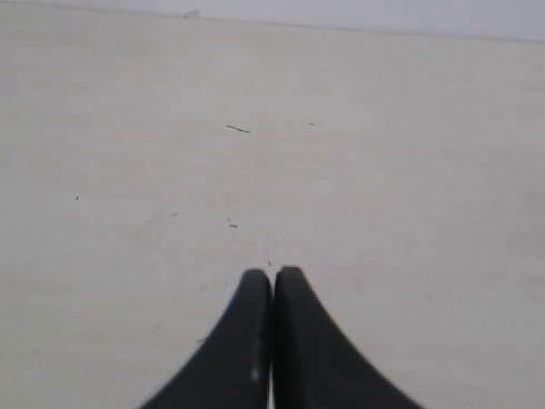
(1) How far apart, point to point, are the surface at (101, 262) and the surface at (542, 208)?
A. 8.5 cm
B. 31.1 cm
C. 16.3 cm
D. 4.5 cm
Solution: B. 31.1 cm
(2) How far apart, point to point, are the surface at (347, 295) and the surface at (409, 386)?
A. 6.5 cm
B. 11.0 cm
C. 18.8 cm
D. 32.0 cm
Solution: A. 6.5 cm
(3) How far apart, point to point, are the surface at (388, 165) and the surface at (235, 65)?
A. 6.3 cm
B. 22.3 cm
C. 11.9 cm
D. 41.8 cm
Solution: B. 22.3 cm
